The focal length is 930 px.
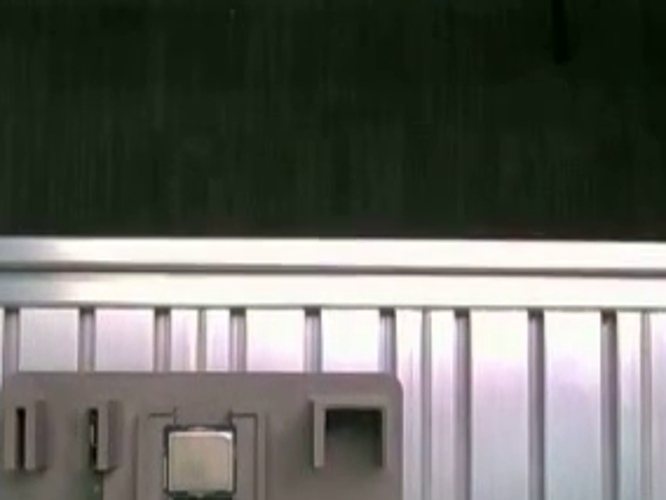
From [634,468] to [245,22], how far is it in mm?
1021

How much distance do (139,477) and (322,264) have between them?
0.145m

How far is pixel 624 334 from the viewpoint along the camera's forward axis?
49.8 cm

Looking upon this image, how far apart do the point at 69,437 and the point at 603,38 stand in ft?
3.729

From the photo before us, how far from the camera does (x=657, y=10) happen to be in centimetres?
140.3

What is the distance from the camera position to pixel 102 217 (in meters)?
1.305

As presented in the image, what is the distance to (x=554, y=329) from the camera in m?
0.497

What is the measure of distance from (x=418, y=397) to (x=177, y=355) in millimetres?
129

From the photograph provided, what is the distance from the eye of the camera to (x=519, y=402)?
489 mm

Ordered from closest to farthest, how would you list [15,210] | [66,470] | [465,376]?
[66,470]
[465,376]
[15,210]

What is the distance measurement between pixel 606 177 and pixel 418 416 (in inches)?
37.57

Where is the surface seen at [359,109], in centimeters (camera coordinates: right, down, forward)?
(3.8, -19.5, 135.1)

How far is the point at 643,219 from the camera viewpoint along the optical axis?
4.423 feet

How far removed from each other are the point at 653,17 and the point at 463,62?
0.288 metres

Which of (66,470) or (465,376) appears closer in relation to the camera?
(66,470)

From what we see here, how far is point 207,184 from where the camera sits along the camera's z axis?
1.321 meters

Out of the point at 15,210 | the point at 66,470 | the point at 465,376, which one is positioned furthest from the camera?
the point at 15,210

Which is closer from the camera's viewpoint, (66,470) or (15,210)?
(66,470)

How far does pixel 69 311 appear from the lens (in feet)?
1.591

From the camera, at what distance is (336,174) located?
1333 mm

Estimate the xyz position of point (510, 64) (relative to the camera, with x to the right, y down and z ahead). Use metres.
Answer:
(0.252, -0.260, 1.374)

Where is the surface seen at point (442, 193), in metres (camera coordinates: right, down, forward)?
(0.154, -0.077, 1.336)

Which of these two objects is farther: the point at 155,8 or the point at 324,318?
the point at 155,8
